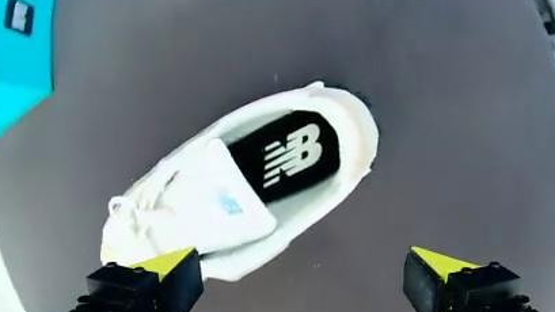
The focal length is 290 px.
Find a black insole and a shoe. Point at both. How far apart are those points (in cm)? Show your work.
Black insole: pixel (289, 156), depth ≈ 22.1 cm
Shoe: pixel (259, 177), depth ≈ 22.4 cm
Offset in the image plane ≈ 2.9 cm
Depth offset = 22.4 − 22.1 = 0.3 cm
Distance = √(offset in the image plane² + depth offset²) = √(2.9² + 0.3²) = 2.9 cm
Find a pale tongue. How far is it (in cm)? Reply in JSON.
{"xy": [217, 210], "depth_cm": 17.2}
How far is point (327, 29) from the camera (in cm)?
26.2
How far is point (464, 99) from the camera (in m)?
0.26
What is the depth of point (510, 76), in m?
0.26
